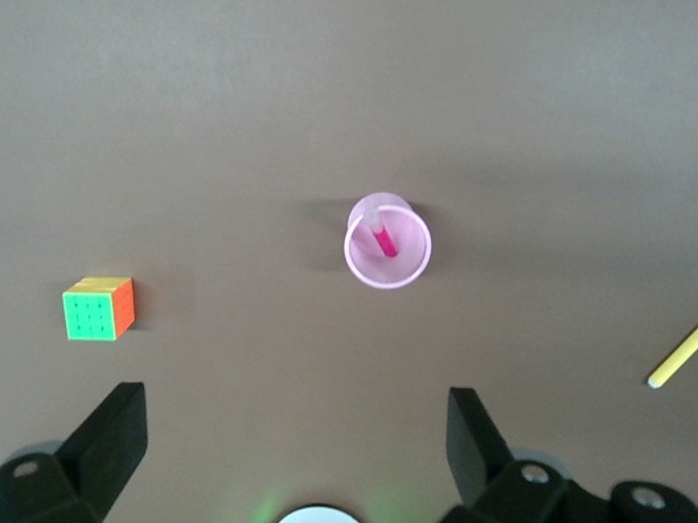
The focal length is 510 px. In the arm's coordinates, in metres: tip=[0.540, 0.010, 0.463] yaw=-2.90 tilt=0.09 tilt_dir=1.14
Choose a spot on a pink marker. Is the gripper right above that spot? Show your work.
Pink marker: pixel (370, 213)
Where the gripper would land: (343, 213)
Offset right in the image ≈ 0.031 m
Offset up in the image ≈ 0.015 m
Image right, in the arm's axes = (cos(yaw), sin(yaw)) = (cos(-2.90), sin(-2.90)) = (-0.971, -0.239)
Image up, in the arm's axes = (-sin(yaw), cos(yaw)) = (0.239, -0.971)
Move = offset right × image right + offset up × image up = 0.031 × (-0.971, -0.239) + 0.015 × (0.239, -0.971) = (-0.027, -0.022) m
New position = tip + move = (0.540, 0.010) + (-0.027, -0.022) = (0.513, -0.012) m
Length of the move = √((-0.027)² + (-0.022)²) = 0.035 m
Lined up (within 0.02 m)? 0.035 ≥ 0.02, so no
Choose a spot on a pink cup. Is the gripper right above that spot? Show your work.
Pink cup: pixel (382, 272)
Where the gripper would land: (343, 213)
Offset right in the image ≈ 0.045 m
Offset up in the image ≈ -0.059 m
Image right, in the arm's axes = (cos(yaw), sin(yaw)) = (cos(-2.90), sin(-2.90)) = (-0.971, -0.239)
Image up, in the arm's axes = (-sin(yaw), cos(yaw)) = (0.239, -0.971)
Move = offset right × image right + offset up × image up = 0.045 × (-0.971, -0.239) + (-0.059) × (0.239, -0.971) = (-0.058, 0.047) m
New position = tip + move = (0.540, 0.010) + (-0.058, 0.047) = (0.482, 0.057) m
Length of the move = √((-0.058)² + 0.047²) = 0.075 m
Lined up (within 0.02 m)? 0.075 ≥ 0.02, so no
